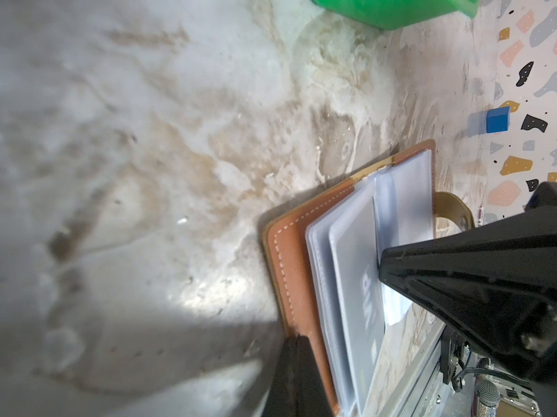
- How far away does the spot at 203,82 sit from the point where this was shot? A rough figure will do. Reply in plain English.
- The range from the camera to the spot at 203,82 is 68 mm.
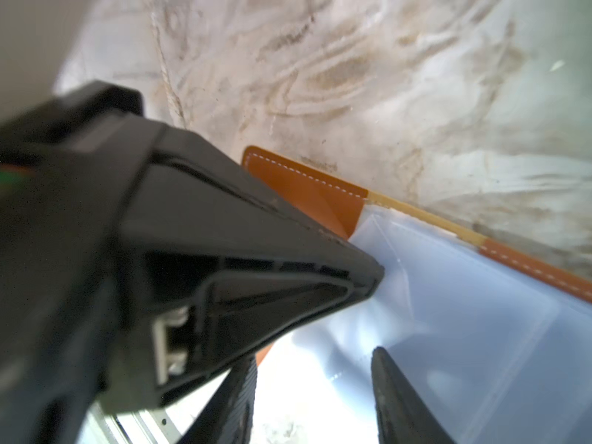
- How far away does the spot at 543,413 sit from the point where this was shot? A rough figure will do. Reply in plain English.
- The range from the camera to the spot at 543,413 is 78 mm.
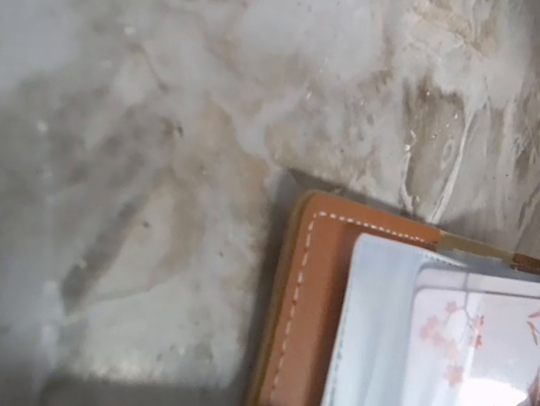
- How far away does the spot at 315,64 sit from the point where this was shot? A rough figure will do. Reply in plain English.
- The range from the camera to the spot at 315,64 is 100 mm.
